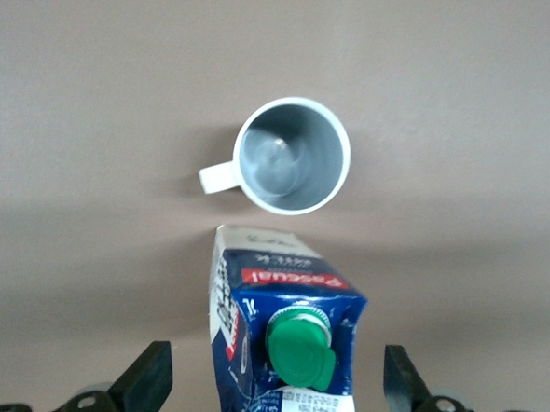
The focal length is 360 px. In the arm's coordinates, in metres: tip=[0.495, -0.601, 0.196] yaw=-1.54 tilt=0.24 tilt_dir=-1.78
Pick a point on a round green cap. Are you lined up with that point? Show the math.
Round green cap: pixel (300, 347)
Going straight down, the gripper lands at: (278, 364)
Error right in the picture ≈ 0.008 m
Error up in the picture ≈ 0.012 m
Picture right, in the arm's axes = (cos(yaw), sin(yaw)) = (cos(-1.54), sin(-1.54)) = (0.031, -1.000)
Picture up, in the arm's axes = (-sin(yaw), cos(yaw)) = (1.000, 0.031)
Move = error right * picture right + error up * picture up = 0.008 * (0.031, -1.000) + 0.012 * (1.000, 0.031) = (0.012, -0.008) m
Target = tip + move = (0.495, -0.601) + (0.012, -0.008) = (0.507, -0.609) m
Distance to move = sqrt(0.012^2 + (-0.008)^2) = 0.014 m
Lined up (within 0.02 m)? 0.014 < 0.02, so yes
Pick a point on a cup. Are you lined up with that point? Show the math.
Cup: pixel (290, 157)
Going straight down, the gripper lands at: (278, 364)
Error right in the picture ≈ 0.048 m
Error up in the picture ≈ 0.103 m
Picture right, in the arm's axes = (cos(yaw), sin(yaw)) = (cos(-1.54), sin(-1.54)) = (0.031, -1.000)
Picture up, in the arm's axes = (-sin(yaw), cos(yaw)) = (1.000, 0.031)
Move = error right * picture right + error up * picture up = 0.048 * (0.031, -1.000) + 0.103 * (1.000, 0.031) = (0.104, -0.045) m
Target = tip + move = (0.495, -0.601) + (0.104, -0.045) = (0.599, -0.646) m
Distance to move = sqrt(0.104^2 + (-0.045)^2) = 0.113 m
Lined up (within 0.02 m)? 0.113 >= 0.02, so no
